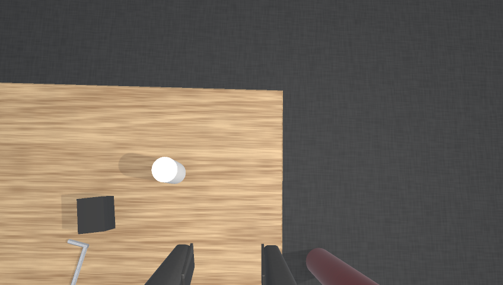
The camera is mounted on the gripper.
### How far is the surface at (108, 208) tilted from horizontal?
Approx. 90°

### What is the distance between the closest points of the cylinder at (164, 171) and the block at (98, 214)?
Approx. 73 mm

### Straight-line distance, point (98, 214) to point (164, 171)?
Approx. 106 mm

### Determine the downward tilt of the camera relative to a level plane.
Approx. 81°

